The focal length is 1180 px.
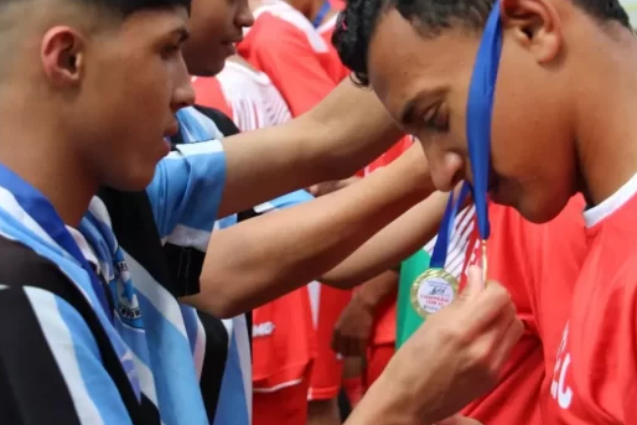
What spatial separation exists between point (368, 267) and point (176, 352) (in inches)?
53.7

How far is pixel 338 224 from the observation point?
261 cm

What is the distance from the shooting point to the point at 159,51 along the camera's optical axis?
177cm

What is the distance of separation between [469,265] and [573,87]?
0.57 metres

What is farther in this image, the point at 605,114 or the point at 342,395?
the point at 342,395

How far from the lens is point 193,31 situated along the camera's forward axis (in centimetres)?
319

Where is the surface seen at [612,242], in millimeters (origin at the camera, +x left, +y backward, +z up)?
(-433, -1729, -44)

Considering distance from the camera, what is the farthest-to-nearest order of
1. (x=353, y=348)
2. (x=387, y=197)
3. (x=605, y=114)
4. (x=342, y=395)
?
(x=342, y=395) → (x=353, y=348) → (x=387, y=197) → (x=605, y=114)

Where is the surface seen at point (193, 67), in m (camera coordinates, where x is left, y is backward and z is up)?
(0.34, -3.26, 0.40)

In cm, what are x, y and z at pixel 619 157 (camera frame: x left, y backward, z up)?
(-45, -177, 8)

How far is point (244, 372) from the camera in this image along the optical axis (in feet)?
8.71

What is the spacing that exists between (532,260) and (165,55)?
0.96 m

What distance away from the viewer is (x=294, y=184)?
2623 millimetres

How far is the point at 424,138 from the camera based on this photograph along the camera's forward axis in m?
1.96

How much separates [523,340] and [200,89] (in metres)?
2.42

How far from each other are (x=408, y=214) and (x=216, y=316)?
2.13 feet

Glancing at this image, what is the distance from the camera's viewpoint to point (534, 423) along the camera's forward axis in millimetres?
2606

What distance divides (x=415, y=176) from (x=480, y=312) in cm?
76

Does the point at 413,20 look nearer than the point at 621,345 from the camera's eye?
No

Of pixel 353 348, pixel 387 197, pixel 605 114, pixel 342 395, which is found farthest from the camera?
pixel 342 395

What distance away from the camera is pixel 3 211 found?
1.56 meters

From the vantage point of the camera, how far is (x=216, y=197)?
93.4 inches

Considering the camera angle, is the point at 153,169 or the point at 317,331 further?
the point at 317,331
